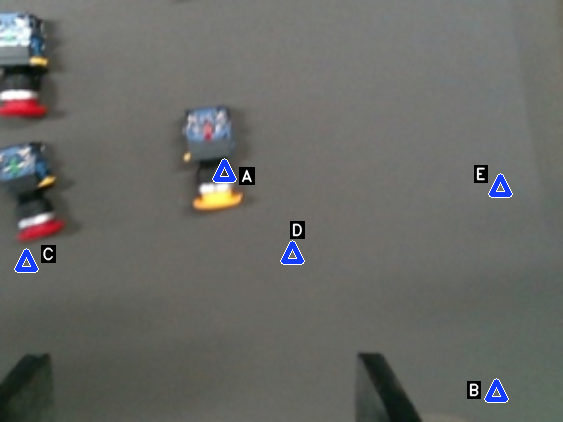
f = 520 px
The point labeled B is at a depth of 19 inches.
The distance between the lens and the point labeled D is 18 inches.
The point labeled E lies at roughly 17 inches from the camera.
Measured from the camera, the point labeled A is 16 inches away.
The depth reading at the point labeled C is 17 inches.
